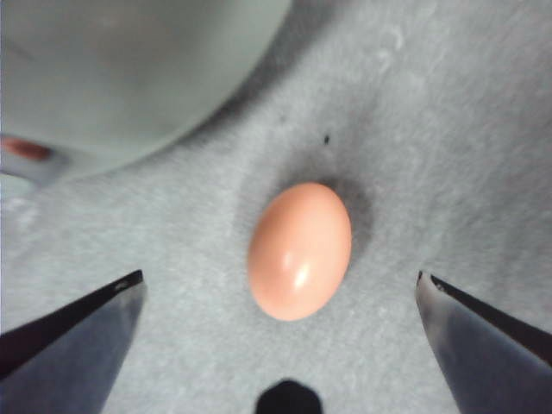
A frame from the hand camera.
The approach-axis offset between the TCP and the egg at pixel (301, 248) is 3 centimeters.
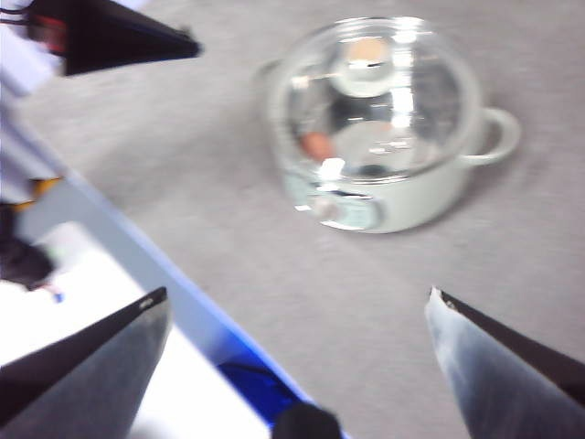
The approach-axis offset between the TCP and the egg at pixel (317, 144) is 43 centimeters.
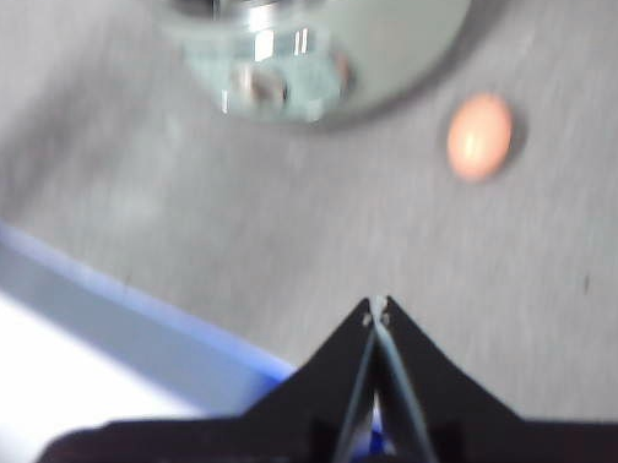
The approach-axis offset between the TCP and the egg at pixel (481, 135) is 25 centimeters.
